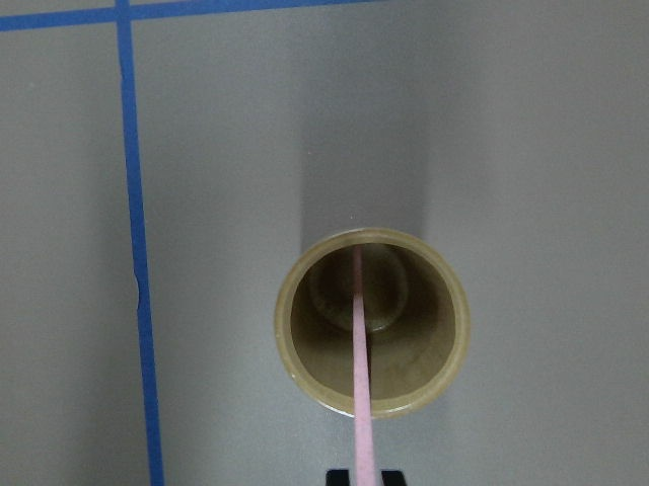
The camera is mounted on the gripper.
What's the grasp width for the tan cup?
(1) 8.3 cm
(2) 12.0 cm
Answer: 1
